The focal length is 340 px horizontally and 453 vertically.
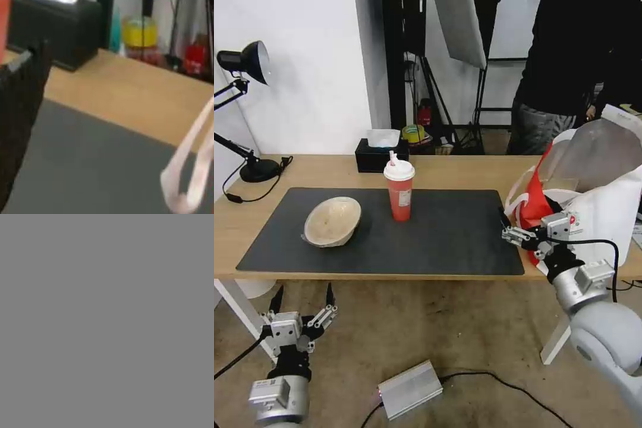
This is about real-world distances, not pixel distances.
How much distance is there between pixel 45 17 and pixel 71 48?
70 millimetres

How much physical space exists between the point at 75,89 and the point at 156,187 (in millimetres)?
253

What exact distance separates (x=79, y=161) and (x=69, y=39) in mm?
268

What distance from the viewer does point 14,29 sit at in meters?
0.73

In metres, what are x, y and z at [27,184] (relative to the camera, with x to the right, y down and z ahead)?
(-0.093, 0.069, 0.442)

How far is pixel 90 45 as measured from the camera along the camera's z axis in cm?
76.0

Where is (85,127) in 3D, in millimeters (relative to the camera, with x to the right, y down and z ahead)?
(-32, 23, 553)

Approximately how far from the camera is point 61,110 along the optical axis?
58.3cm

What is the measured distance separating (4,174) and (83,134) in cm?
43.9

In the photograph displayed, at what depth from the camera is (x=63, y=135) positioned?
20.87 inches

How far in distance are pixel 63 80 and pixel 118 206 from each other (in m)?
0.30

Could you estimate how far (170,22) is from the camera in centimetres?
189.0

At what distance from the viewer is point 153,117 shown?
23.80 inches

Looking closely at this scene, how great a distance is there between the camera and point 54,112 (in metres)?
0.58

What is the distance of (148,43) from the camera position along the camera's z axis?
1057 millimetres

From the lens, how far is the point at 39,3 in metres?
0.70

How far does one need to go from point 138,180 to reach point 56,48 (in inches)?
12.88

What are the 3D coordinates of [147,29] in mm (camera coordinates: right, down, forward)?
(127, -184, 1052)
